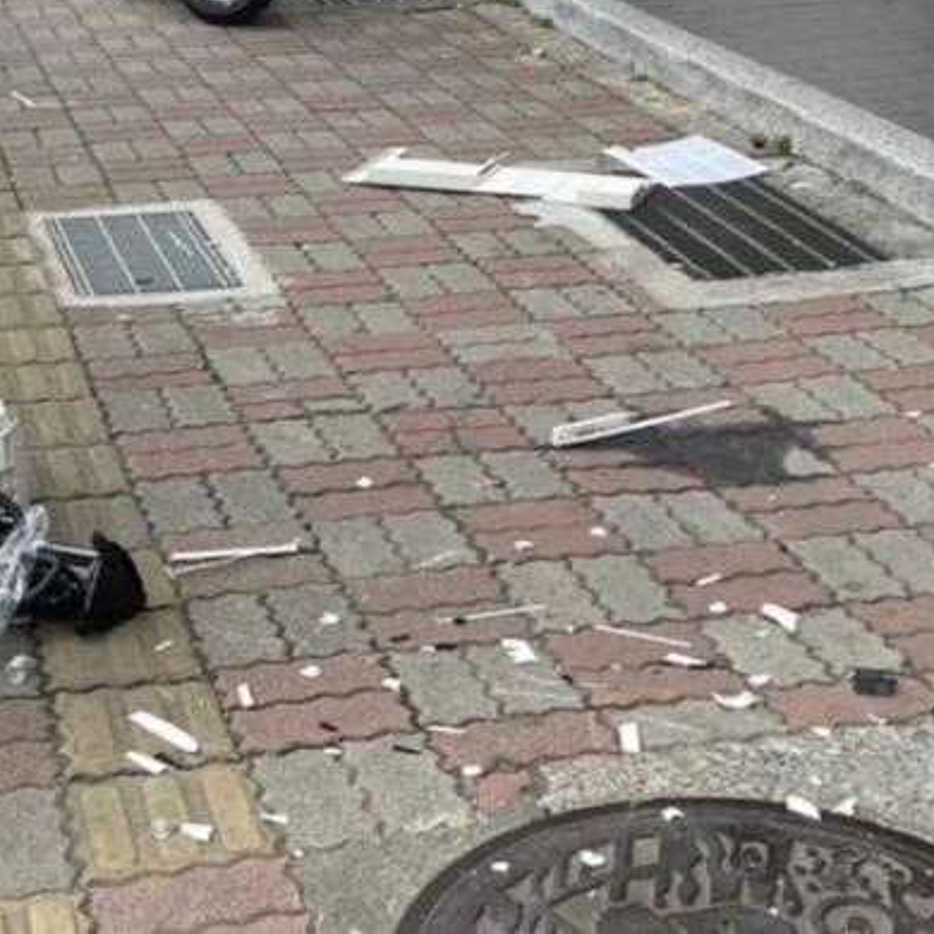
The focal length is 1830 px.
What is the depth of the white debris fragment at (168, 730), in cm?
315.2
